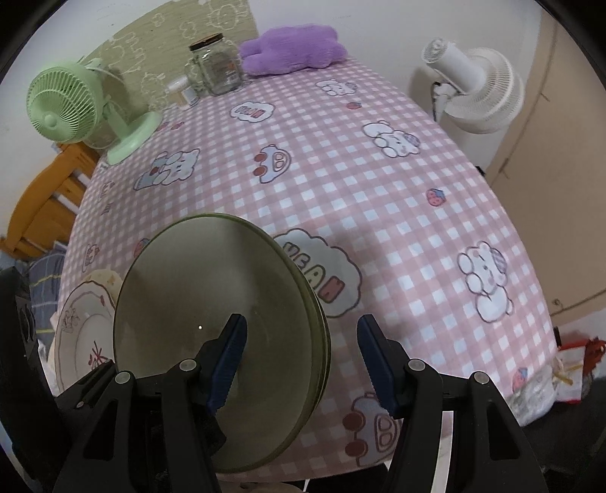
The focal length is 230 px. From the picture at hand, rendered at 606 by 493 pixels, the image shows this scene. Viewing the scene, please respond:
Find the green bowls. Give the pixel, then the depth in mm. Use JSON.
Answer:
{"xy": [212, 330], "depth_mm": 138}

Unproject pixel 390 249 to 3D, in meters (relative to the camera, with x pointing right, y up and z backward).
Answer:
(0.081, 0.010, -0.201)

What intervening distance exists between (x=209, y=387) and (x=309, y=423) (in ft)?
0.418

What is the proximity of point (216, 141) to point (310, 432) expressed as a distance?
0.382m

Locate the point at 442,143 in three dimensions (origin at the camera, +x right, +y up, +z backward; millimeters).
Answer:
(192, 157, -245)

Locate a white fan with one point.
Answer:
(477, 94)

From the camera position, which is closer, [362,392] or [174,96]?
[362,392]

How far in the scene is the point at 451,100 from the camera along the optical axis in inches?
16.41

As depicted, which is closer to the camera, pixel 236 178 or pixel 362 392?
pixel 362 392

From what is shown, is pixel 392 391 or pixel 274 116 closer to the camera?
pixel 392 391

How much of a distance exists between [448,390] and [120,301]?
17.4 centimetres

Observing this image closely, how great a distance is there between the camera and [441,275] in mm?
183

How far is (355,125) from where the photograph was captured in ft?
0.907

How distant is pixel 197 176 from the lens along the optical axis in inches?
11.07

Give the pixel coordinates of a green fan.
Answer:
[72, 110]

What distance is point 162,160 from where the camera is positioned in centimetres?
32.1

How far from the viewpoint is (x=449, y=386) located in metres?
0.063

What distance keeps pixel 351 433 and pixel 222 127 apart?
429 mm

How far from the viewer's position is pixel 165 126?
0.381 metres

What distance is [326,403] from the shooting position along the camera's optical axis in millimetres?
159
